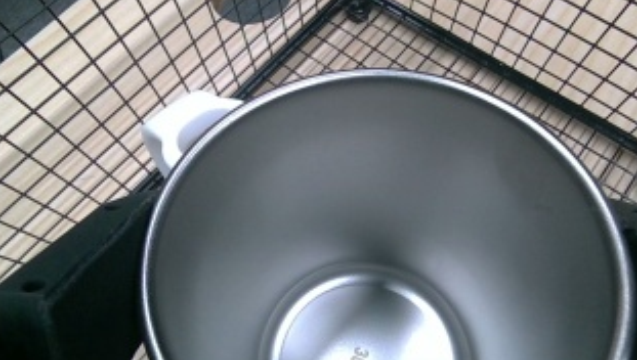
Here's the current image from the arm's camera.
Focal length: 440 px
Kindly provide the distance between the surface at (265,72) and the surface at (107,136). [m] Around 0.090 meters.
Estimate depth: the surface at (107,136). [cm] 23.8 centimeters.
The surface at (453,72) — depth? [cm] Close to 23.9 centimeters.
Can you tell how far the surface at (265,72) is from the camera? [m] 0.239 meters, roughly.
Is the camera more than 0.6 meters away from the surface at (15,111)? no
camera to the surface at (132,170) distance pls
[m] 0.226 meters from the camera.
